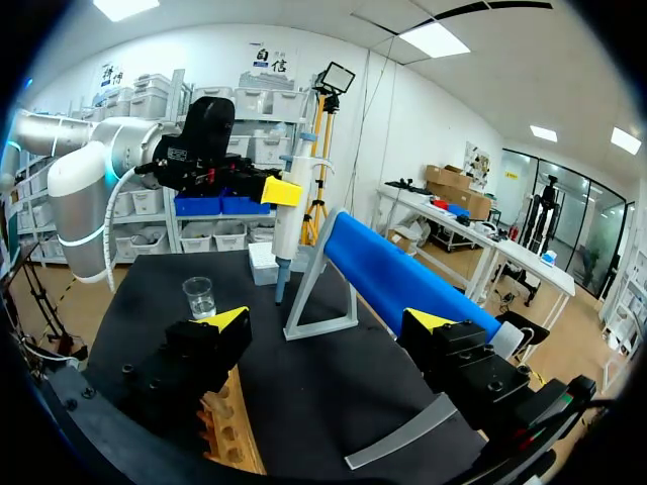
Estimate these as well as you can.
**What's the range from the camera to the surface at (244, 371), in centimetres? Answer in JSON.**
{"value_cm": 30.3}

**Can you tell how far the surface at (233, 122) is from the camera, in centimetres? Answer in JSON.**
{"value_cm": 22.5}

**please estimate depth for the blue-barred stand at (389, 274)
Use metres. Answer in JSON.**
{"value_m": 0.210}

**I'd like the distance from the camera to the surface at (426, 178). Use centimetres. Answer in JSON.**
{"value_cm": 300.1}

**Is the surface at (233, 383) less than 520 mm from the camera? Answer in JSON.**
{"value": true}

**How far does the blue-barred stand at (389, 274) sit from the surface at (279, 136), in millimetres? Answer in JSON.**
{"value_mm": 1585}

